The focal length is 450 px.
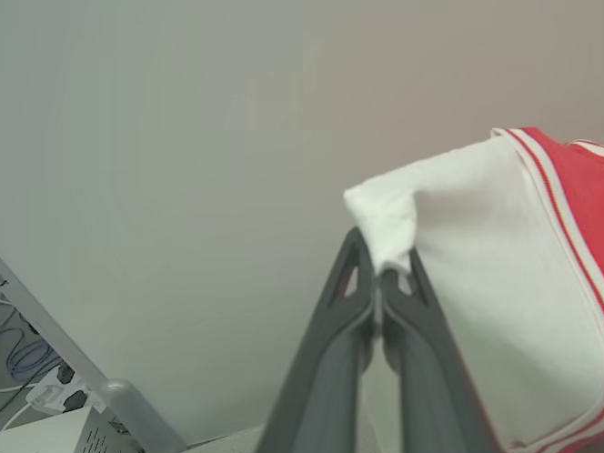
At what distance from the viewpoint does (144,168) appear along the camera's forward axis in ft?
1.405

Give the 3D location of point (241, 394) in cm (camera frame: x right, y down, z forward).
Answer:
(-7.8, 22.0, 60.1)

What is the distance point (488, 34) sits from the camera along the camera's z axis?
0.358 metres

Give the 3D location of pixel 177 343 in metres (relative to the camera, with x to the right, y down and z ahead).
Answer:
(-0.145, 0.138, 0.549)

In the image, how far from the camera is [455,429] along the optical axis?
0.060 m

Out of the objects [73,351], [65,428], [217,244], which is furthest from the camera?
[65,428]

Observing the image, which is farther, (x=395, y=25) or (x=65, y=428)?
(x=65, y=428)

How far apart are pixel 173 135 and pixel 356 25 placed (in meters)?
0.187

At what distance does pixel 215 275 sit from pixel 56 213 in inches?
6.36

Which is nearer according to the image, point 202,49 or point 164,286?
point 202,49

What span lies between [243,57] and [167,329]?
325 mm

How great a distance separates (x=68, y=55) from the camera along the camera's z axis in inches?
14.71

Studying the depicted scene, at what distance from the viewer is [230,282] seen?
1.647 feet

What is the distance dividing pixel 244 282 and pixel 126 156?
0.579 feet

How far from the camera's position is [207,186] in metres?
0.437

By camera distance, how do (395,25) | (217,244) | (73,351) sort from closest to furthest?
(395,25) < (217,244) < (73,351)

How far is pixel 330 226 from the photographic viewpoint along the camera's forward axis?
1.512 feet

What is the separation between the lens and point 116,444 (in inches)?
27.55

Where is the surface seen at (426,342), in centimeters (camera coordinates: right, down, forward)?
(2.1, 2.0, 7.3)

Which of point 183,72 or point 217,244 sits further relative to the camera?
point 217,244

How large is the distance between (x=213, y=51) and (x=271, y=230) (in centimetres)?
18.1

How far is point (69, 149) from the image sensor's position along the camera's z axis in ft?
1.373

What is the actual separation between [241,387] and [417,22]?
1.578 feet
